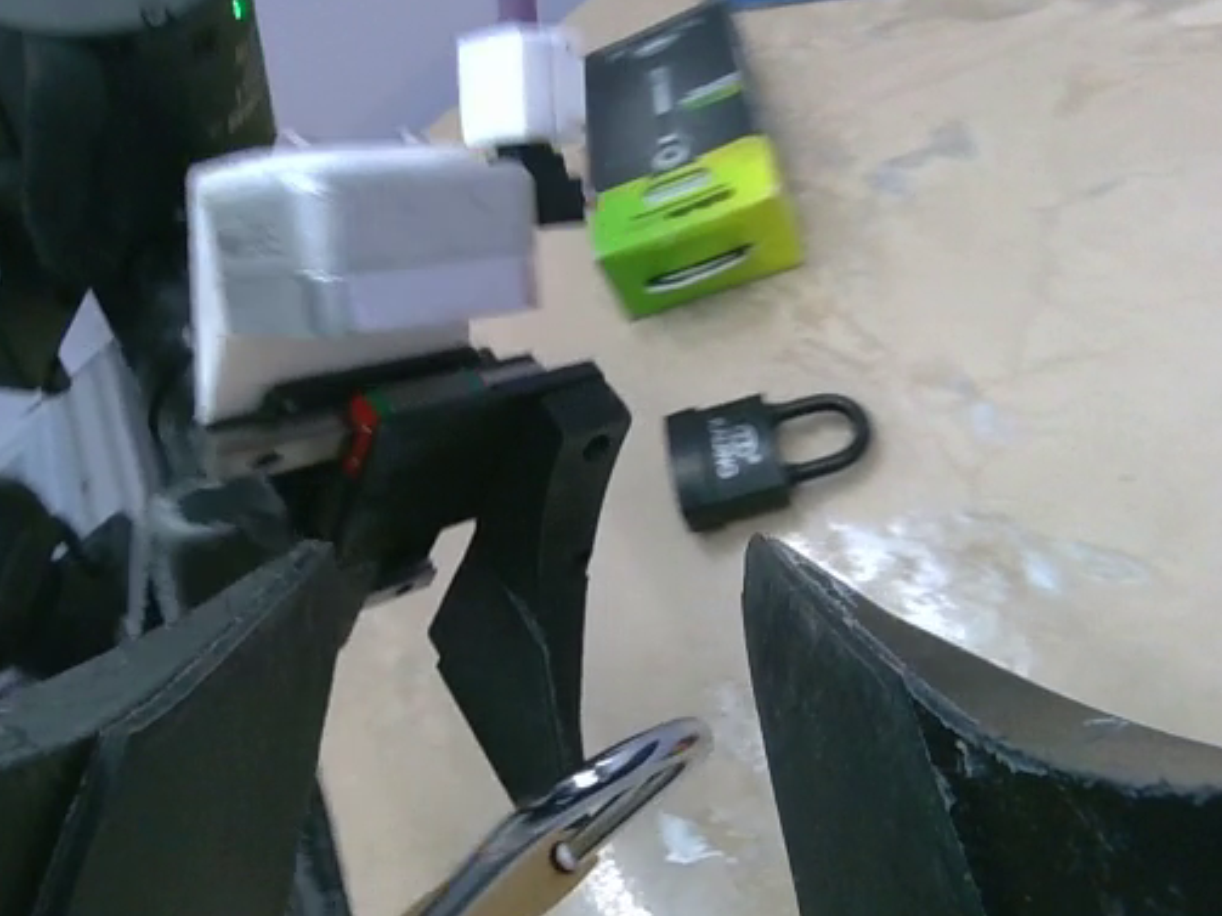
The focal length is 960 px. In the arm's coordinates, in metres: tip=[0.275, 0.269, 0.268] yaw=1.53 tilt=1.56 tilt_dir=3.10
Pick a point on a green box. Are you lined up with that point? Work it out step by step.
Green box: pixel (686, 171)
Where the gripper would land, going straight down: (861, 909)
Error right in the picture ~ -0.005 m
Error up in the picture ~ 0.338 m
Picture right, in the arm's axes = (cos(yaw), sin(yaw)) = (cos(1.53), sin(1.53)) = (0.041, 0.999)
Picture up, in the arm's axes = (-sin(yaw), cos(yaw)) = (-0.999, 0.041)
Move = error right * picture right + error up * picture up = -0.005 * (0.041, 0.999) + 0.338 * (-0.999, 0.041) = (-0.338, 0.009) m
Target = tip + move = (0.275, 0.269) + (-0.338, 0.009) = (-0.063, 0.278) m
Distance to move = sqrt((-0.338)**2 + 0.009**2) = 0.338 m
Lined up (within 0.02 m)? 0.338 >= 0.02, so no
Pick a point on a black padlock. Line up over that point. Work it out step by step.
Black padlock: pixel (759, 455)
Where the gripper would land, going straight down: (861, 909)
Error right in the picture ~ -0.001 m
Error up in the picture ~ 0.175 m
Picture right, in the arm's axes = (cos(yaw), sin(yaw)) = (cos(1.53), sin(1.53)) = (0.041, 0.999)
Picture up, in the arm's axes = (-sin(yaw), cos(yaw)) = (-0.999, 0.041)
Move = error right * picture right + error up * picture up = -0.001 * (0.041, 0.999) + 0.175 * (-0.999, 0.041) = (-0.175, 0.006) m
Target = tip + move = (0.275, 0.269) + (-0.175, 0.006) = (0.100, 0.275) m
Distance to move = sqrt((-0.175)**2 + 0.006**2) = 0.175 m
Lined up to begin with (within 0.02 m)? 0.175 >= 0.02, so no
